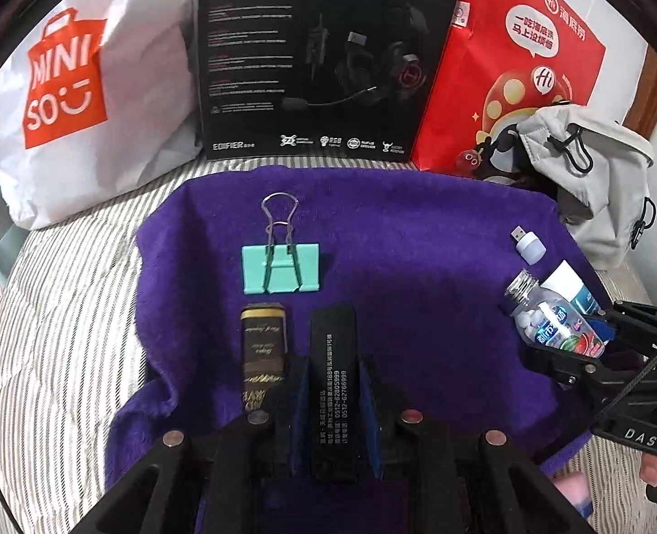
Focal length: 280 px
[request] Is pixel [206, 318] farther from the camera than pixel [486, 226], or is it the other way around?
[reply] Pixel [486, 226]
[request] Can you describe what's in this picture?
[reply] A purple cloth lies on a striped surface with a teal binder clip, a dark tube-like item and a small clear bottle on it, with bags and a black box behind and black gripper parts in front.
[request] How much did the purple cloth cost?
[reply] Can't tell from the photo.
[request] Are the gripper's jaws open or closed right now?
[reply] It's hard to tell from this view.
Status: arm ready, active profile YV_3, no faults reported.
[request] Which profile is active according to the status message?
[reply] YV_3
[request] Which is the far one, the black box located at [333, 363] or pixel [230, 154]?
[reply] Pixel [230, 154]
